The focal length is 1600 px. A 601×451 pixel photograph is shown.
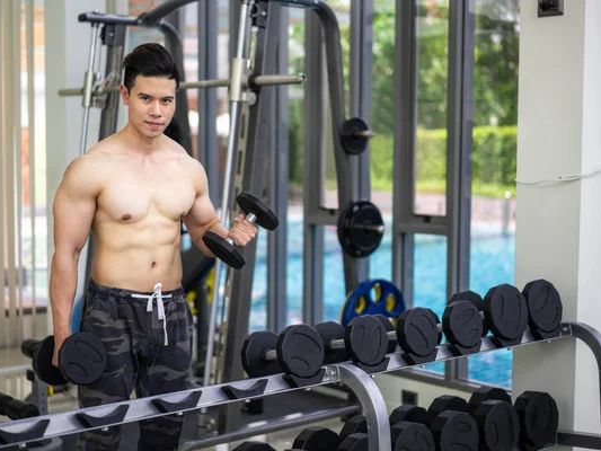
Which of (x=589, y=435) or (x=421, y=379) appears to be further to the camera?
(x=421, y=379)

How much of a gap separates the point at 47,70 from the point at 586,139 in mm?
4034

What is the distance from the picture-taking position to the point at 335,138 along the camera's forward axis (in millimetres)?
6399

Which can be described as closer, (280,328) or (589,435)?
(589,435)

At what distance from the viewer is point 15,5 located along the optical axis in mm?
8319

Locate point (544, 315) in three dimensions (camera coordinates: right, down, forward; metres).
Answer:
(0.71, 0.26, 4.67)

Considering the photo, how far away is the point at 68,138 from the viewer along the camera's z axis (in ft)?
26.2

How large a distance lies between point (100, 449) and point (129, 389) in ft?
0.55

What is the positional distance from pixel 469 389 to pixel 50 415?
11.2 ft

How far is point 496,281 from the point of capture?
645 centimetres

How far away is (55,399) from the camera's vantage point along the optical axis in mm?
7220

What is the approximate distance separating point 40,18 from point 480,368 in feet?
10.7

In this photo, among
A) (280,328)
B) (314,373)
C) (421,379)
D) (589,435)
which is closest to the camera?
(314,373)

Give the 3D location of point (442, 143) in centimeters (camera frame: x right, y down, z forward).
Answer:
(59, -34, 670)

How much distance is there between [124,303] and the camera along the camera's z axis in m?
3.86

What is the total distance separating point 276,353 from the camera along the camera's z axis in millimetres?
3803

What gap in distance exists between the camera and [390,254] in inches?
283

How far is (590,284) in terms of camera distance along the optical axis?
4.88 metres

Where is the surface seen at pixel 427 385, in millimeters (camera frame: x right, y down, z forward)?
(533, 667, 6696)

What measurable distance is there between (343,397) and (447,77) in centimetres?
158

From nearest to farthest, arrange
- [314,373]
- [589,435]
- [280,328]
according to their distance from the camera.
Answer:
[314,373] → [589,435] → [280,328]

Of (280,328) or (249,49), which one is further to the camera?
(280,328)

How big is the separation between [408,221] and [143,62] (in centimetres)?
336
